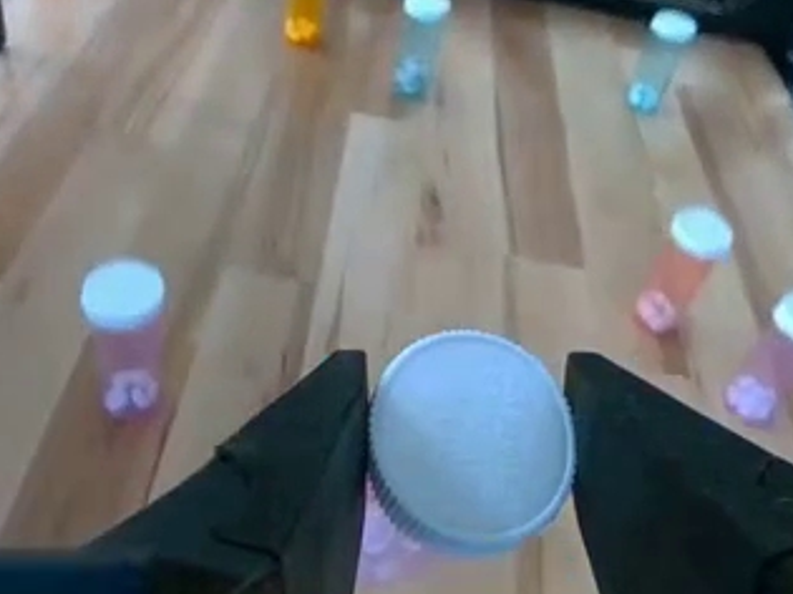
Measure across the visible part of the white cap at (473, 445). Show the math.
Actual size ≈ 2.7 cm
Opposite edges: (473, 330), (473, 552)
Size in pixels = 552 - 330 = 222 px
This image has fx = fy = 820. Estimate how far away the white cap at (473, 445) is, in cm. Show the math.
Distance = focal length * actual size / size in pixels = 820 * 2.7 / 222 = 10.0 cm
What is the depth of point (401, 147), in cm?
47.4
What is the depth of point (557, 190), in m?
0.468
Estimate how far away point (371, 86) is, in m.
0.514
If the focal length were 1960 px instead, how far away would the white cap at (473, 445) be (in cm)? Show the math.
Distance = focal length * actual size / size in pixels = 1960 * 2.7 / 222 = 23.8 cm
